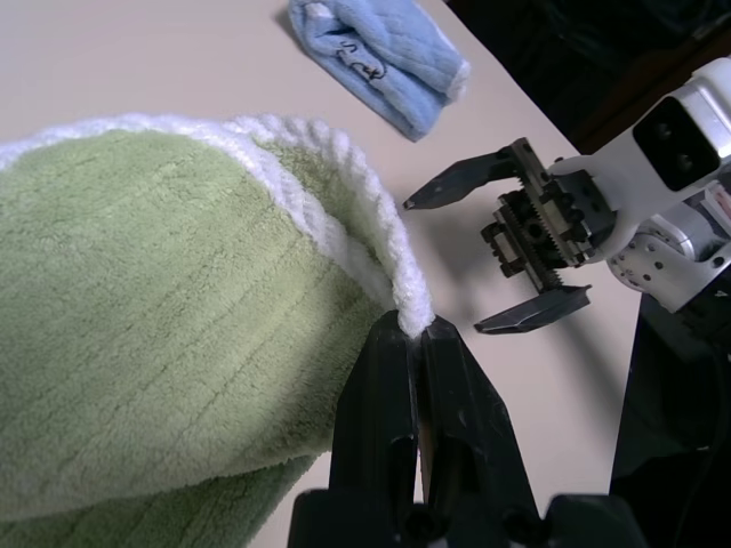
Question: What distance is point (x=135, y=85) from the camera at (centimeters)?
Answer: Close to 25.1 centimetres.

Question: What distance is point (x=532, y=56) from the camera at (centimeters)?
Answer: Close to 89.1 centimetres.

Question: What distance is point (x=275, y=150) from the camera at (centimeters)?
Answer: Close to 15.1 centimetres.

